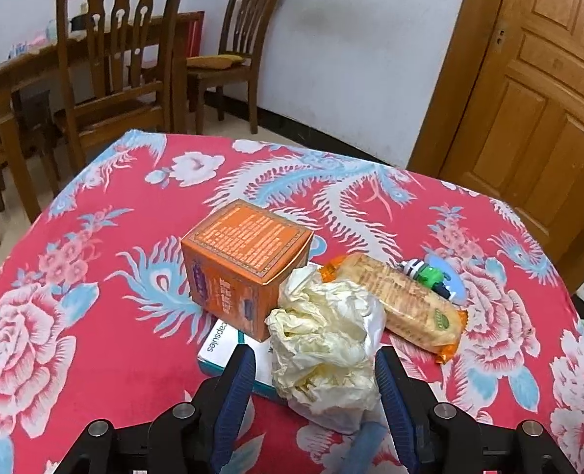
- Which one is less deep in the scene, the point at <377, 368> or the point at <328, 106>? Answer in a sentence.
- The point at <377, 368> and the point at <328, 106> differ in depth, and the closer of them is the point at <377, 368>.
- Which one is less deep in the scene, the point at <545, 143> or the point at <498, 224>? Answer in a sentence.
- The point at <545, 143> and the point at <498, 224> differ in depth, and the closer of them is the point at <498, 224>.
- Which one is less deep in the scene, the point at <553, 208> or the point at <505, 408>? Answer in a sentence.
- The point at <553, 208> and the point at <505, 408> differ in depth, and the closer of them is the point at <505, 408>.
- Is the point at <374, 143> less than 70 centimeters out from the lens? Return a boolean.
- false
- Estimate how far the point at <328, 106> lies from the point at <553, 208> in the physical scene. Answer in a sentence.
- The distance separating the point at <553, 208> and the point at <328, 106> is roughly 123.0 centimeters.
